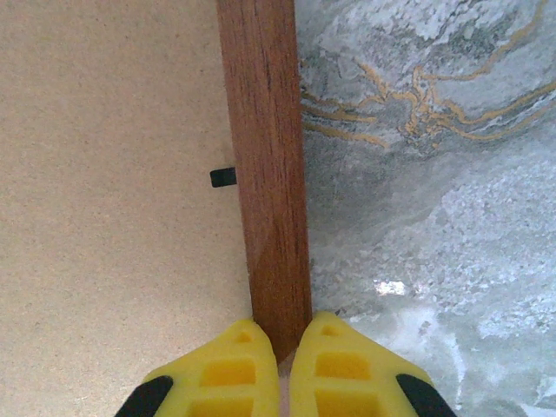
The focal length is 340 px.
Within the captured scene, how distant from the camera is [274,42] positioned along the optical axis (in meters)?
0.071

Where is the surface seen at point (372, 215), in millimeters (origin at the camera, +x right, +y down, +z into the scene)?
(25, 2, 92)

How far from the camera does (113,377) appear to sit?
4.66 inches

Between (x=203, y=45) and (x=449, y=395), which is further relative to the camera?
(x=449, y=395)

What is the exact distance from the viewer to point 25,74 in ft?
0.288

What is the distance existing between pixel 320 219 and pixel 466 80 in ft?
0.162

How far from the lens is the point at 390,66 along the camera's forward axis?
80 millimetres

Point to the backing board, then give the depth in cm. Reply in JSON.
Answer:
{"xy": [105, 218], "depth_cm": 9.9}

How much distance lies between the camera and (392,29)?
78 mm

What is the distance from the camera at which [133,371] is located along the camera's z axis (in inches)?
4.60

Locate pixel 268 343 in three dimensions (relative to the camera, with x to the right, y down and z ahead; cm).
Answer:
(-0.2, 3.1, 7.8)

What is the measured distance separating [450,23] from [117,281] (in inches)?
4.51

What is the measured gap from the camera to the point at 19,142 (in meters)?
0.094

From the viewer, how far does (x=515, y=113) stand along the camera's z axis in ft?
0.269

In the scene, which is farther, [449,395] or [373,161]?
[449,395]

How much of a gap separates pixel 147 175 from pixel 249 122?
0.037m

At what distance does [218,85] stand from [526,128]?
7.7 cm

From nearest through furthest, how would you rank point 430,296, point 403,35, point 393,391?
point 393,391 < point 403,35 < point 430,296
